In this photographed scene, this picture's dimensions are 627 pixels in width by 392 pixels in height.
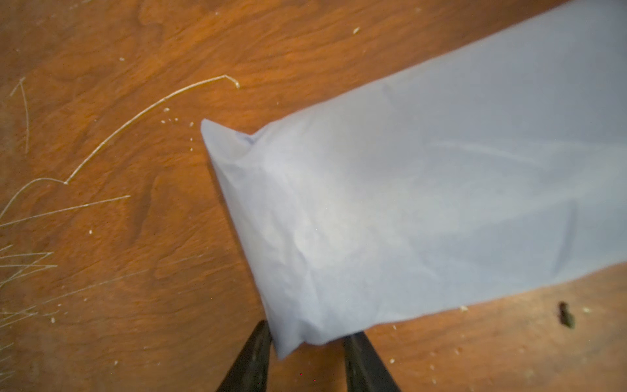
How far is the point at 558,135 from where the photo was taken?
3.17 inches

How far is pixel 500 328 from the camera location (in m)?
0.09

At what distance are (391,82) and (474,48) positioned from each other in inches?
1.30

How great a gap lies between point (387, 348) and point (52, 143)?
0.21 meters

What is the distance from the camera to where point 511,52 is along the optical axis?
0.278 feet

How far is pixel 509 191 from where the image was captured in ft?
0.28

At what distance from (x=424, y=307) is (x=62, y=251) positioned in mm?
198

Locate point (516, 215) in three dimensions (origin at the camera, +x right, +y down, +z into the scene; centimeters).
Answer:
(8.0, 0.5, 8.4)

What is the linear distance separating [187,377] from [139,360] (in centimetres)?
3.1

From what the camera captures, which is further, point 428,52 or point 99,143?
point 99,143

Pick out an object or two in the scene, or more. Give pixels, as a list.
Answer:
- fabric [407,203]

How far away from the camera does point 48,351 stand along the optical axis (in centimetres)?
13.3

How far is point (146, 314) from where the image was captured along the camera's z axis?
12.0 cm

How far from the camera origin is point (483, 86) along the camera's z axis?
8.5 centimetres

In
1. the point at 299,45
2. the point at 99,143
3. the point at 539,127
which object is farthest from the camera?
the point at 99,143

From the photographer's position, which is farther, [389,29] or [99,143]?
[99,143]

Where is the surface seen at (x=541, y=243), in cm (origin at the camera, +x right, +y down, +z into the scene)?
(8.9, 1.5, 8.4)

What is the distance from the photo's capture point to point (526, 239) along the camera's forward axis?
8.4 centimetres
